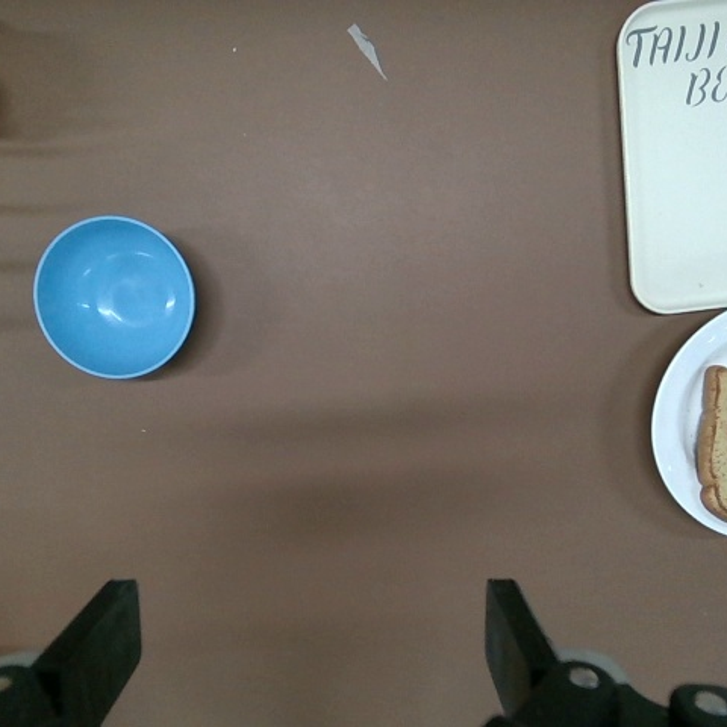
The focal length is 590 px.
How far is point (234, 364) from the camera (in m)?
0.541
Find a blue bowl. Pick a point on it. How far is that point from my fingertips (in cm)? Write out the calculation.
Where the fingertips would meet: pixel (314, 592), depth ~ 16.4 cm
Blue bowl: pixel (114, 297), depth ~ 52.3 cm
Ahead = object depth - fingertip depth = 52.3 - 16.4 = 35.9 cm
Right of the fingertips ~ -20.2 cm
Down from the fingertips ~ -12.7 cm
Straight-line distance = sqrt(ahead**2 + right**2 + down**2) = sqrt(35.9**2 + (-20.2)**2 + (-12.7)**2) = 43.1 cm
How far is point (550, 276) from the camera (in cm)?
52.8
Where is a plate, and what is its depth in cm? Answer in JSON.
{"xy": [688, 426], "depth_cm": 53.6}
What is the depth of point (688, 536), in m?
0.556
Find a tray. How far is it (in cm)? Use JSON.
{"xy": [726, 197], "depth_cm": 51.6}
